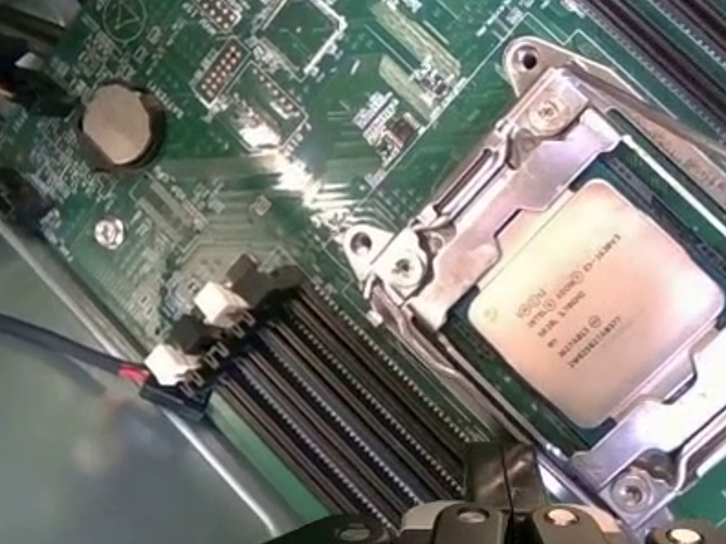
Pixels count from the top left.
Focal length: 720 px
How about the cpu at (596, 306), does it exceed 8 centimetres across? No.
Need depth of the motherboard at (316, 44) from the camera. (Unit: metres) 0.169
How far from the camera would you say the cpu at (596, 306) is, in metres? 0.150
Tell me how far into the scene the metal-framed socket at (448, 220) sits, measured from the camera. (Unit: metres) 0.159
